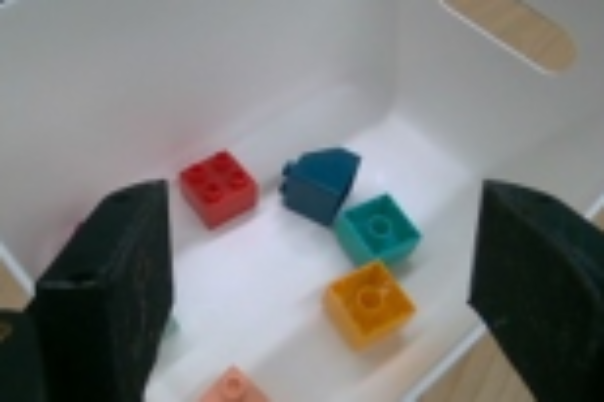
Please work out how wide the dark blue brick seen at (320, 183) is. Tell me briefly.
Approximately 3.5 cm.
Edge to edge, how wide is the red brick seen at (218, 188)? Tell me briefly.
I'd say 3.6 cm.
